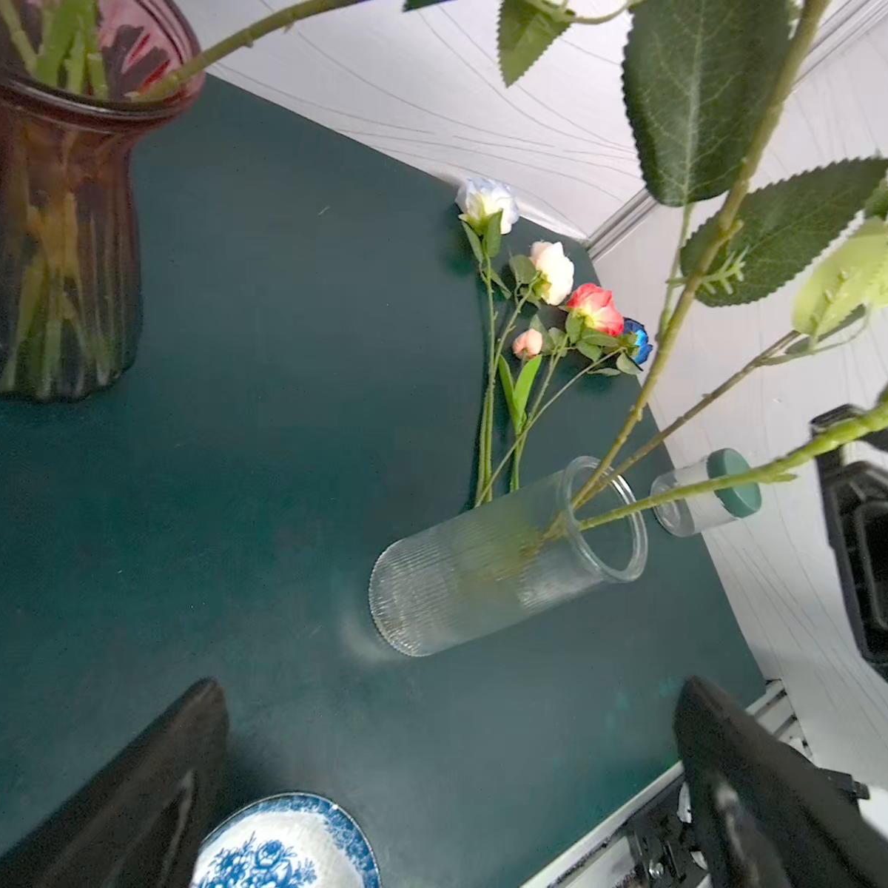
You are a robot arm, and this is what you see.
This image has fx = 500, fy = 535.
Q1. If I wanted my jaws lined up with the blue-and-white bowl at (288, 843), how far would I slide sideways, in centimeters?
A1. 9.0 cm to the left

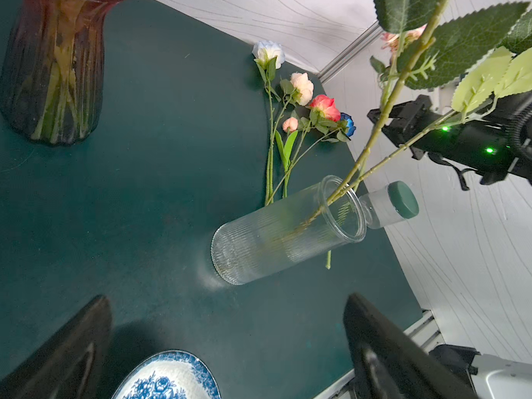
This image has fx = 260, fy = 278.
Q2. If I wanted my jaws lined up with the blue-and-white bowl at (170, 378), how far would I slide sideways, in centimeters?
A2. 5.9 cm to the left

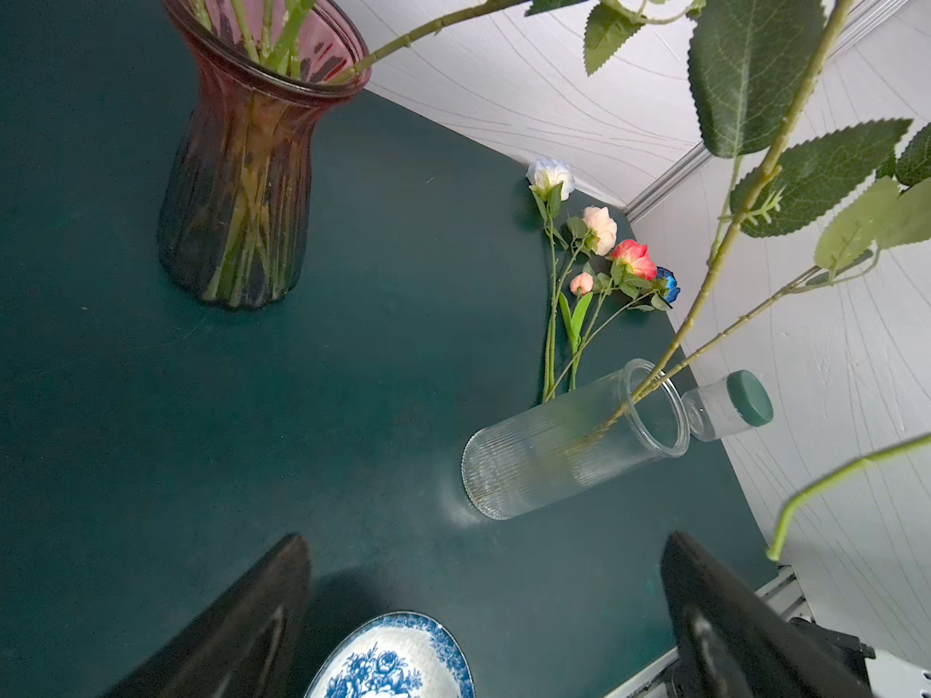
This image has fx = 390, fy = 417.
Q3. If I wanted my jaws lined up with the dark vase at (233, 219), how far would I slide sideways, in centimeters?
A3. 17.3 cm to the left

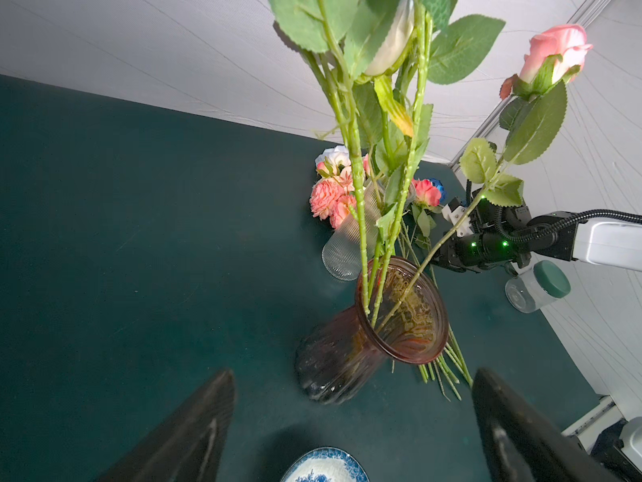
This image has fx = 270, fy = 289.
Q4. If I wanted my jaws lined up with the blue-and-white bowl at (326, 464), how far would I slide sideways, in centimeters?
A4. 3.0 cm to the left

